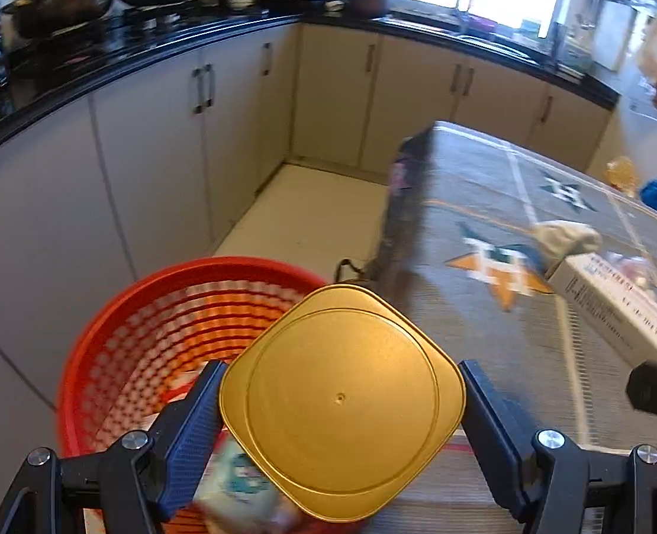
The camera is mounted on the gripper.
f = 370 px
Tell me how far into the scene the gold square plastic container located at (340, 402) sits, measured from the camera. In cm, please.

10

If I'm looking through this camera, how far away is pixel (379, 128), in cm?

156

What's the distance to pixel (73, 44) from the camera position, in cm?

59

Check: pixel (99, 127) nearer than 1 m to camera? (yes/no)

yes

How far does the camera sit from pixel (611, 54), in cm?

106

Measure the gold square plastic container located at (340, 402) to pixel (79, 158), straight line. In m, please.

0.68

